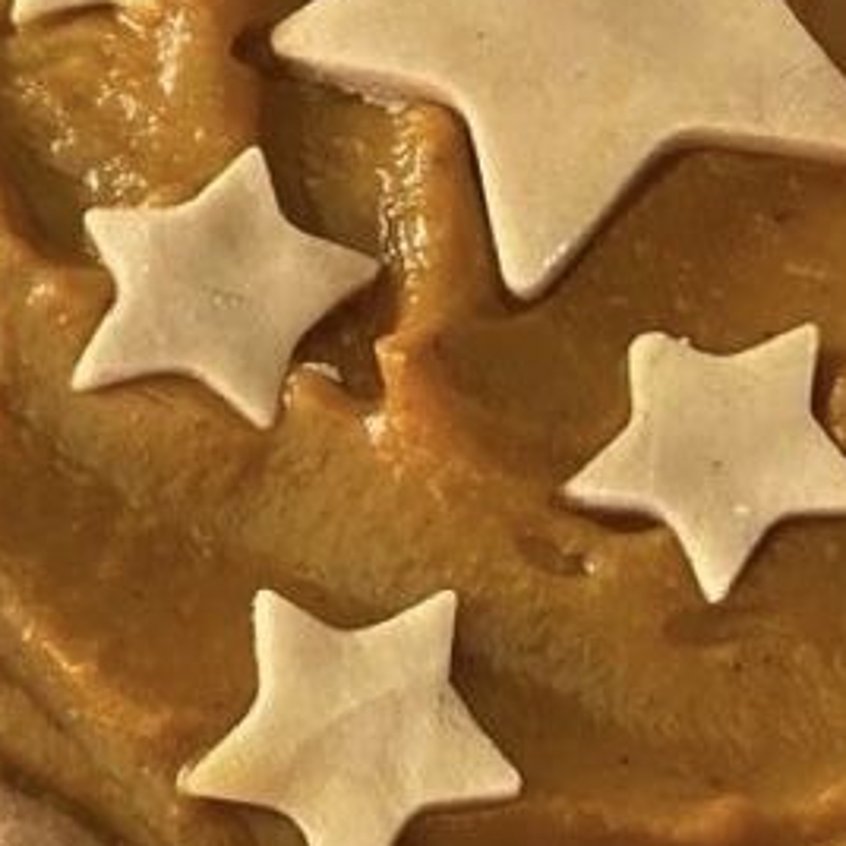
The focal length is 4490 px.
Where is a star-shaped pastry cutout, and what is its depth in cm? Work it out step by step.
Location: (591, 17)
Edge pixels: (276, 29), (800, 23)
Size in pixels = √((800 - 276)² + (29 - 23)²) = 524 px
True size ≈ 7.7 cm
Distance from the camera = focal length · true size / size in pixels = 4490 · 7.7 / 524 = 66.0 cm
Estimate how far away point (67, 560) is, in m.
0.622
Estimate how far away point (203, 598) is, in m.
0.622
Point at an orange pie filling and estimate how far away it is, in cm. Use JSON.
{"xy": [696, 235], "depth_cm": 64.9}
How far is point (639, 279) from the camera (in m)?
0.646
